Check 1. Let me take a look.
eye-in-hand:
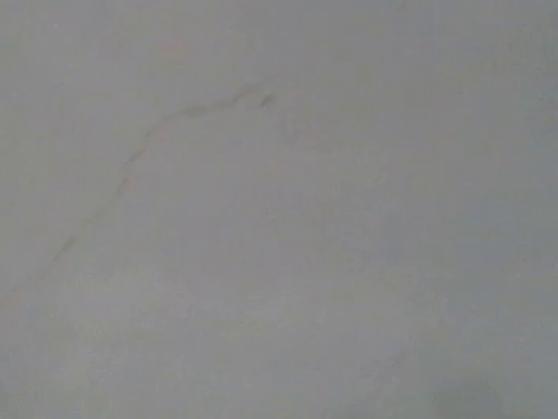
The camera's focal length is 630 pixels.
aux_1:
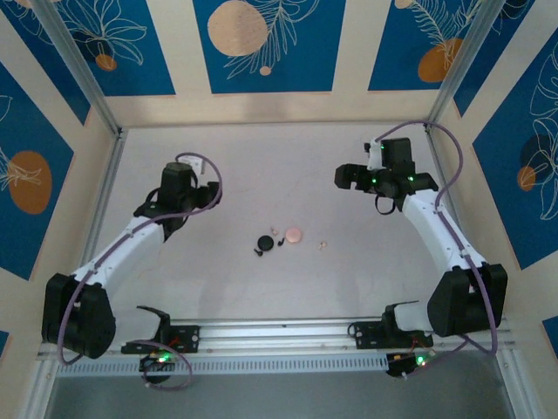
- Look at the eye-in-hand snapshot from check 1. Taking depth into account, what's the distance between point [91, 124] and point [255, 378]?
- 170 millimeters
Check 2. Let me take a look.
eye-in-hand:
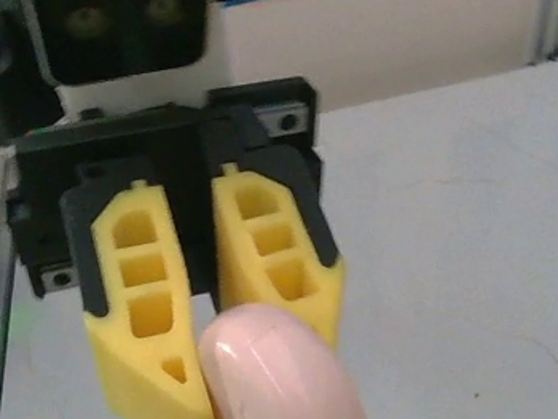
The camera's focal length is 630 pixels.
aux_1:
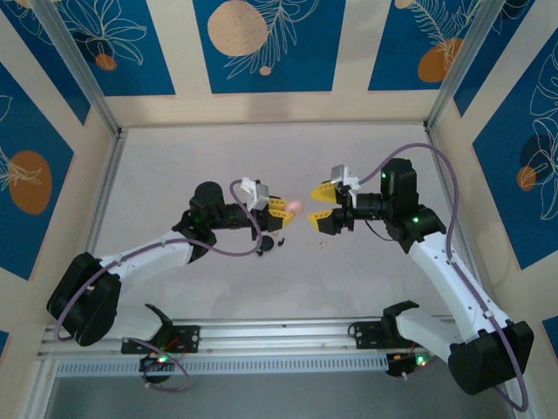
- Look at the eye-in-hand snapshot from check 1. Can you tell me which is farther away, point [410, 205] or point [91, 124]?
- point [91, 124]
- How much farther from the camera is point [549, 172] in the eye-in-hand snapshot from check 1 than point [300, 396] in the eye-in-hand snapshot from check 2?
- 161 millimeters
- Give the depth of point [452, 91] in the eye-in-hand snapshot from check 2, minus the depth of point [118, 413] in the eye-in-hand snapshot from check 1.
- 500 millimeters
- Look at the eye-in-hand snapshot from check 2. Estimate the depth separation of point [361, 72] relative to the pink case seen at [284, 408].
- 735 millimeters
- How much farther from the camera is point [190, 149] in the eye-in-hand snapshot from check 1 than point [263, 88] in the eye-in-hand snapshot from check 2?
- 127 millimeters
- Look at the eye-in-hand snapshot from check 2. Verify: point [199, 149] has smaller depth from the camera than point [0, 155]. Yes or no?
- yes
